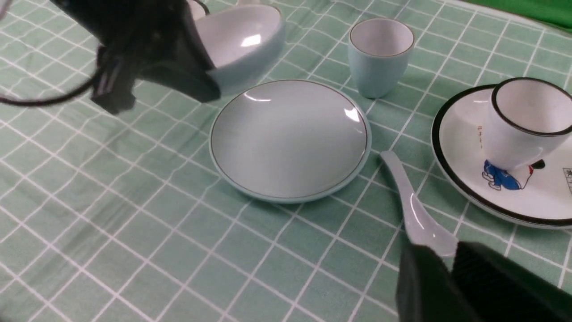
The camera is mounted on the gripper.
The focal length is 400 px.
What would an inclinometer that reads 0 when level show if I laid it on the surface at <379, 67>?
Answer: 77 degrees
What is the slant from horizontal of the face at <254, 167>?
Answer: 10 degrees
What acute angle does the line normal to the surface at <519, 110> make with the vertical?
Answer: 16 degrees
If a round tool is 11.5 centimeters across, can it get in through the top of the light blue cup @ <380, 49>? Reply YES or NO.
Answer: NO
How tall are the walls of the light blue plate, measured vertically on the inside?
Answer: 1.3 centimeters
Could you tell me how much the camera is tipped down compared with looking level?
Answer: 52 degrees
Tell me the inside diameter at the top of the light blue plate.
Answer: 16.1 centimeters
